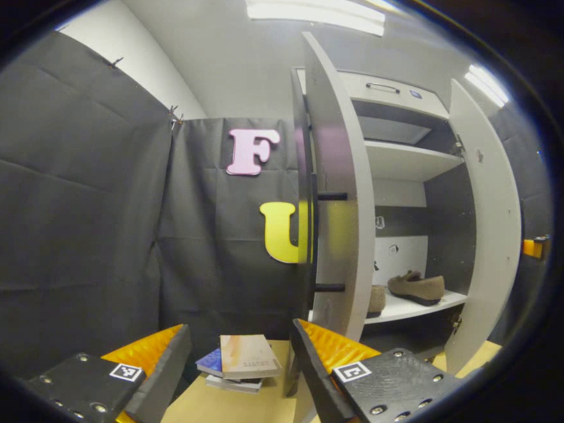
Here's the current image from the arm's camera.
<question>Please determine whether pixel (65, 248) is closer to the camera than pixel (257, 112). True or false?</question>
<answer>True</answer>
<question>distance camera pixel (135, 110)
I need it in metres. No need to be exact.</question>
<answer>0.74</answer>
<question>Relative to the camera, is pixel (194, 177) nearer than pixel (367, 134)? True or false?</question>
<answer>False</answer>
<question>I need to know which is nearer the camera, pixel (201, 333) or pixel (71, 216).</question>
<answer>pixel (71, 216)</answer>
